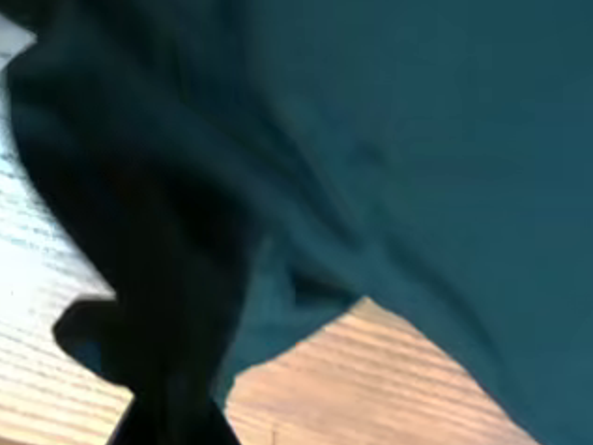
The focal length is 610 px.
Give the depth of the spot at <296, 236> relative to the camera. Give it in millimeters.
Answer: approximately 219 millimetres
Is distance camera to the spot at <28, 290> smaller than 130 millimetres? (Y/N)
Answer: N
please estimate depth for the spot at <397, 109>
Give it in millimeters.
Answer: approximately 202 millimetres
